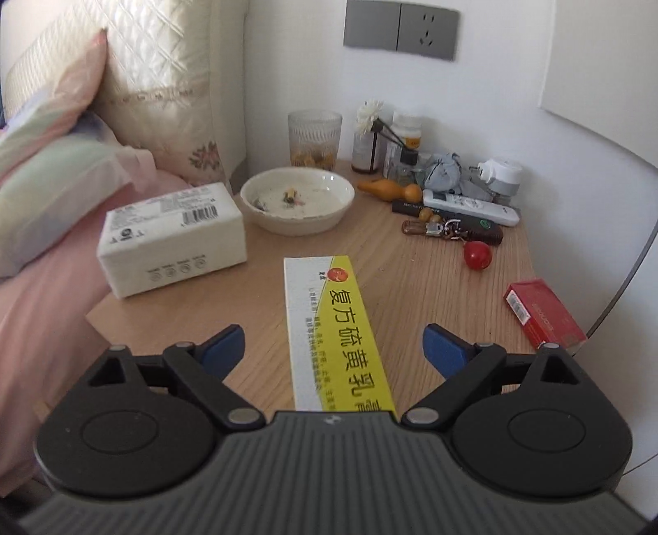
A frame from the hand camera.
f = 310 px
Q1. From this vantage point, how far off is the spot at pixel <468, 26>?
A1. The distance between the lens and the spot at pixel <468, 26> is 31.5 centimeters.

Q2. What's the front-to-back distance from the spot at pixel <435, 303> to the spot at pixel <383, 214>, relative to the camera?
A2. Relative to the camera, the spot at pixel <383, 214> is deeper than the spot at pixel <435, 303> by 11.6 centimeters.

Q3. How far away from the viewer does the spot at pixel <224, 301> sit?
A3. The distance between the camera and the spot at pixel <224, 301> comes out to 24.5 centimeters.

